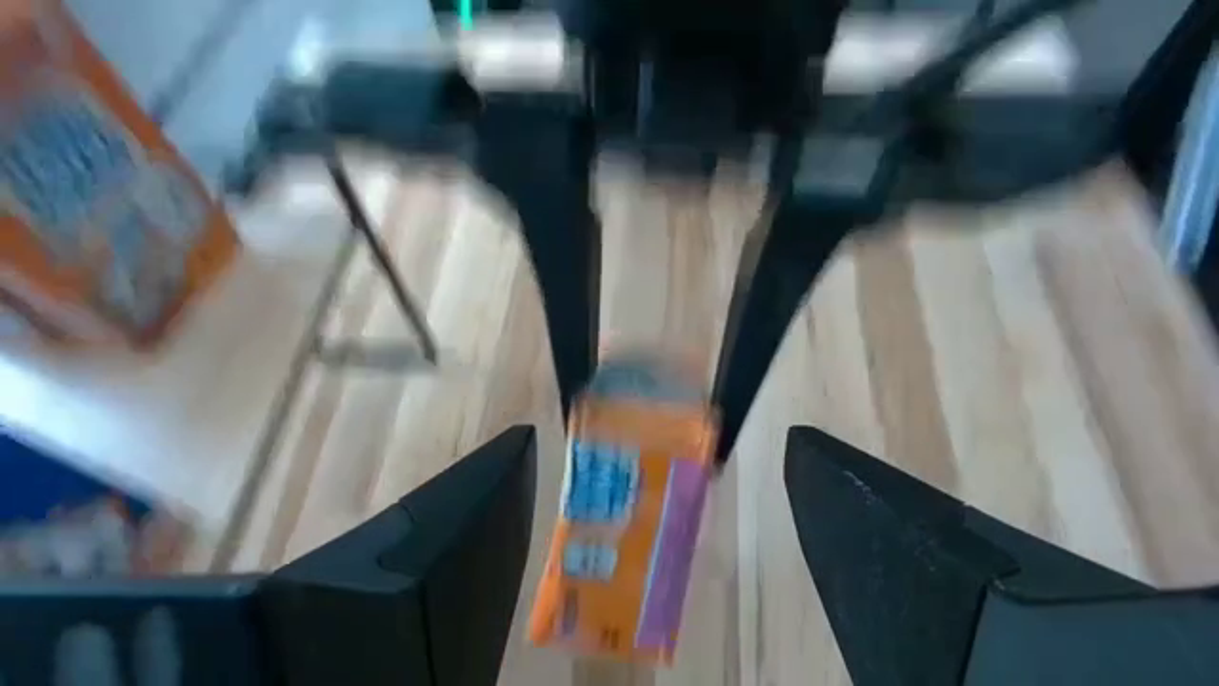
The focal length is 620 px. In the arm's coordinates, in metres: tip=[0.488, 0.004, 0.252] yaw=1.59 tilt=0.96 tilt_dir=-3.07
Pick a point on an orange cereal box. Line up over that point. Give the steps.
Orange cereal box: at (640, 444)
Spot straight below the gripper: (671, 543)
Offset right in the image ≈ -0.007 m
Offset up in the image ≈ 0.020 m
Image right, in the arm's axes = (cos(yaw), sin(yaw)) = (cos(1.59), sin(1.59)) = (-0.019, 1.000)
Image up, in the arm's axes = (-sin(yaw), cos(yaw)) = (-1.000, -0.019)
Move = offset right * image right + offset up * image up = -0.007 * (-0.019, 1.000) + 0.020 * (-1.000, -0.019) = (-0.020, -0.007) m
New position = tip + move = (0.488, 0.004) + (-0.020, -0.007) = (0.468, -0.003) m
Distance to move = sqrt((-0.020)^2 + (-0.007)^2) = 0.021 m
Already lined up (within 0.02 m)? 0.021 >= 0.02, so no
